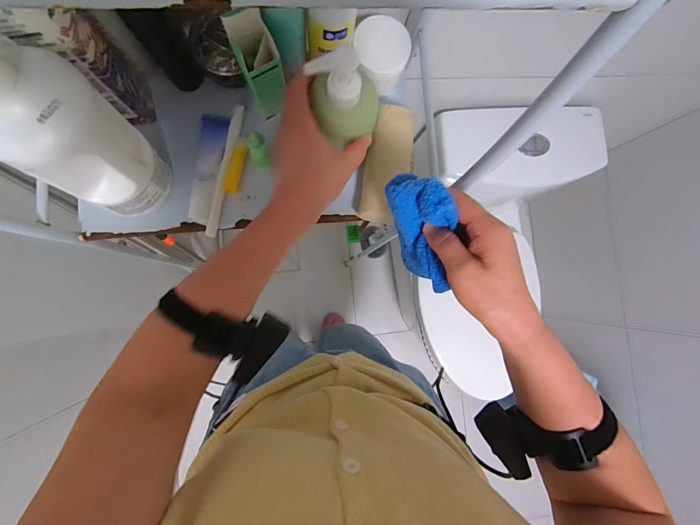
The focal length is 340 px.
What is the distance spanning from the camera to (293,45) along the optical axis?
372 mm

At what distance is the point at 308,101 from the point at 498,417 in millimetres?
342

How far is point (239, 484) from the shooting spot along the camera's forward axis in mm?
215

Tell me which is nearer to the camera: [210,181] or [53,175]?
[53,175]

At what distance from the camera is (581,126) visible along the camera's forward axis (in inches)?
29.22

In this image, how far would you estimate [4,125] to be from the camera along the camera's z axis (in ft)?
0.835

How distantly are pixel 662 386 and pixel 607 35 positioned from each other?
1.227 m

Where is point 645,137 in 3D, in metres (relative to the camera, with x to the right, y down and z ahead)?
(0.815, -0.346, 0.934)

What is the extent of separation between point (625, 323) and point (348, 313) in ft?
3.022

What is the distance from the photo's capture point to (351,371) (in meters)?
0.404

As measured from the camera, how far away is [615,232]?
41.42 inches

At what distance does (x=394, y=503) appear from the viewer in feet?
0.739

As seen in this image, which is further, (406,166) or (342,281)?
(342,281)

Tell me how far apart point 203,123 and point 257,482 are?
41.1cm

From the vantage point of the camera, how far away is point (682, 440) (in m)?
0.953

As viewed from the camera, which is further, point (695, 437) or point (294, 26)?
point (695, 437)

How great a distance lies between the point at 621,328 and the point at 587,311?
11.2 centimetres

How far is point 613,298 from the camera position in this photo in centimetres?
109.1

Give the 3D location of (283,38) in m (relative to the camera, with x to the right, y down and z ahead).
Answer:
(-0.072, -0.242, 0.365)

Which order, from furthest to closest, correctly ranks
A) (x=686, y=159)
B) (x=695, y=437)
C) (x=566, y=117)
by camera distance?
(x=695, y=437) > (x=686, y=159) > (x=566, y=117)

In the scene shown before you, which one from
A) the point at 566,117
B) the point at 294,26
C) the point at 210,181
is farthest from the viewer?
the point at 566,117

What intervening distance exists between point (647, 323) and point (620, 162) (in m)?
0.484

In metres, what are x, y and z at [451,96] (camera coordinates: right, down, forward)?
(0.202, -0.331, 0.674)
